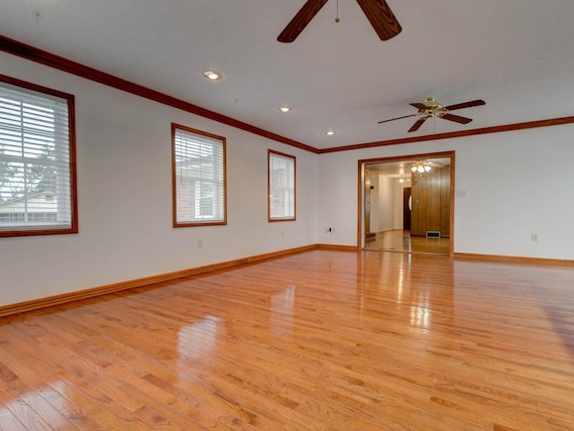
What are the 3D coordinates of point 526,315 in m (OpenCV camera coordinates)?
(2.14, 0.89, 2.71)

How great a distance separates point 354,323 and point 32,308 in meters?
3.05

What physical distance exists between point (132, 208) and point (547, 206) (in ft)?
21.8

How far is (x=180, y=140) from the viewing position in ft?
14.3

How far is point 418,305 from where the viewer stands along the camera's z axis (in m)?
3.01

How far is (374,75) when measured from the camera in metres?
3.44

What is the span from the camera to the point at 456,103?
4.37 metres

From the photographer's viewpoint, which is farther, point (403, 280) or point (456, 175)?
point (456, 175)

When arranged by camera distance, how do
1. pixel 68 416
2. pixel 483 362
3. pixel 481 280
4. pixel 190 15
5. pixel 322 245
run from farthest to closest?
pixel 322 245
pixel 481 280
pixel 190 15
pixel 483 362
pixel 68 416

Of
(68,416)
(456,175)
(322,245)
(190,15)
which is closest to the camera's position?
(68,416)

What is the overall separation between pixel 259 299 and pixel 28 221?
7.87 feet

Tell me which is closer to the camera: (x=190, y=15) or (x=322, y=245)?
(x=190, y=15)

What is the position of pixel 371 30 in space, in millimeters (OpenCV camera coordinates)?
(725, -1578, 2587)

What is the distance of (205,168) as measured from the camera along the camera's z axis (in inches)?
186

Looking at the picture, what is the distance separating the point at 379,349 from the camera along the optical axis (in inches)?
80.6

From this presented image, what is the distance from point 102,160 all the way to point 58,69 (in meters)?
0.97

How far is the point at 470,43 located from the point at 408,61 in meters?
0.55

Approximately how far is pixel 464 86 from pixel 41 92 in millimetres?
4717

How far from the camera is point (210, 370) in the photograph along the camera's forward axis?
70.4 inches

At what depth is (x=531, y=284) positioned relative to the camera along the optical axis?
3860 millimetres

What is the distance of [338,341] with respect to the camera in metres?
2.18

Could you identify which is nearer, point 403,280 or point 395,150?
point 403,280

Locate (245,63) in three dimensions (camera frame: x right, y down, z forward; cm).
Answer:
(-43, -160, 318)
